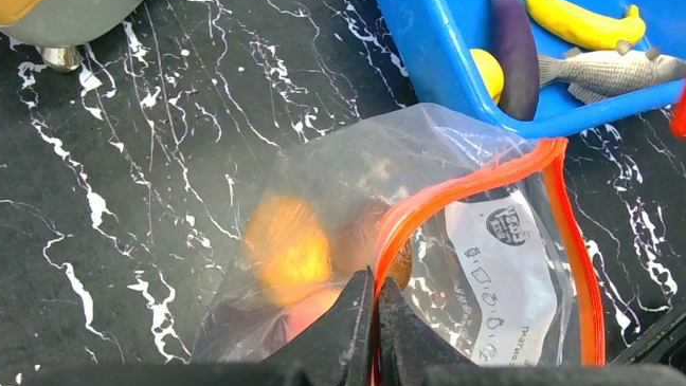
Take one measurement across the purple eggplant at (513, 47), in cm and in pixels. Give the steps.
Real size ≈ 4.1 cm
Edge pixels: (493, 49), (534, 45)
Apparent size = √((534 − 493)² + (49 − 45)²) = 41 px
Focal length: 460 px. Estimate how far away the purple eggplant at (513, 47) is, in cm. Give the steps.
Distance = focal length × real size / apparent size = 460 × 4.1 / 41 = 46.0 cm
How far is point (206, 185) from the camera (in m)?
0.374
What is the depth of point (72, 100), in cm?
36.0
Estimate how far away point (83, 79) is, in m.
0.367
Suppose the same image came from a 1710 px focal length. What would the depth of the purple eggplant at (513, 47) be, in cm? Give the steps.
Distance = focal length × real size / apparent size = 1710 × 4.1 / 41 = 171.0 cm
